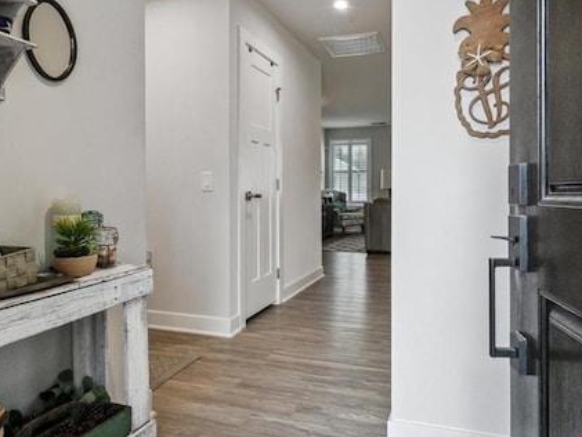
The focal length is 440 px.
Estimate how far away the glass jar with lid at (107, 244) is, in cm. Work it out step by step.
Edges: (107, 225), (107, 268)
Actual size ≈ 15.2 cm
Size in pixels = 268 − 225 = 43 px
Depth = focal length × actual size ÷ size in pixels = 440 × 15.2 ÷ 43 = 155.5 cm
